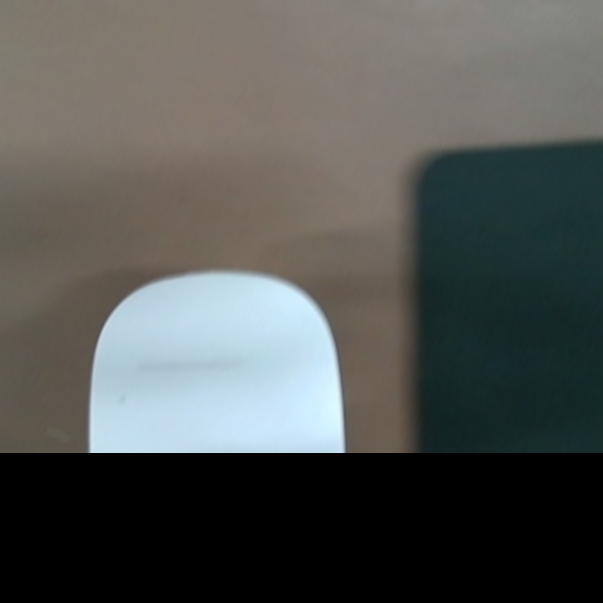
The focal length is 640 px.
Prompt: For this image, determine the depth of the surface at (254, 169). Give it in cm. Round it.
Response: The surface at (254, 169) sits about 20 centimeters away.

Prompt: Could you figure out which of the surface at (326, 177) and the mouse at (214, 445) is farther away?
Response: The surface at (326, 177).

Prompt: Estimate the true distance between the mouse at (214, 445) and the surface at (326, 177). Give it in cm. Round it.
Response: I get 9 centimeters.

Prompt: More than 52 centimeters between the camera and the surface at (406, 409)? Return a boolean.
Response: False

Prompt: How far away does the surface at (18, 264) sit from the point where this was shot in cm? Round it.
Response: Looks like 20 centimeters.

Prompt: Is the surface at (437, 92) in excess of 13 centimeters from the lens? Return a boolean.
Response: True

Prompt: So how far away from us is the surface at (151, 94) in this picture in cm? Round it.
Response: It's 19 centimeters away.

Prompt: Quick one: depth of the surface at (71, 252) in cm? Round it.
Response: Approximately 20 centimeters.

